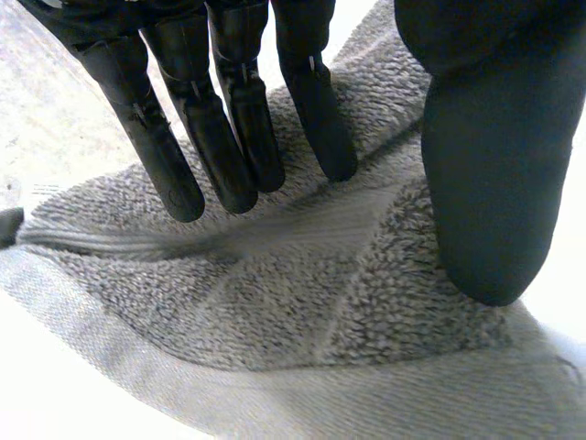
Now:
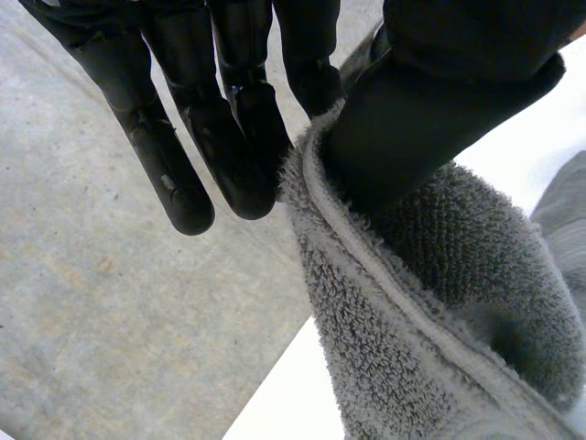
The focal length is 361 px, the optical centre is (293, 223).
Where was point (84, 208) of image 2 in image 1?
out of view
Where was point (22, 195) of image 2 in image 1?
out of view
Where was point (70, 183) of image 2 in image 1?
out of view
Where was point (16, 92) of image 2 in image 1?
out of view
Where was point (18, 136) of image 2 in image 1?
out of view
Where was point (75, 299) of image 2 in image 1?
out of view
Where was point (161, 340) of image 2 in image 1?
out of view
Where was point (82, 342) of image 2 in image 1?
out of view
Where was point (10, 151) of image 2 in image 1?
out of view
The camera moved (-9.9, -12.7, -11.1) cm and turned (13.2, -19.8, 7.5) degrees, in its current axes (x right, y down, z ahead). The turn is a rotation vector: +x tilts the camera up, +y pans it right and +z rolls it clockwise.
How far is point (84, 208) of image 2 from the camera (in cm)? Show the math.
Match in image 1: out of view, so can't triangulate
Depth by eye ≈ 72.7 cm
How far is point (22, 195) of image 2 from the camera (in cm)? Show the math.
Match in image 1: out of view, so can't triangulate
Depth by eye ≈ 69.9 cm
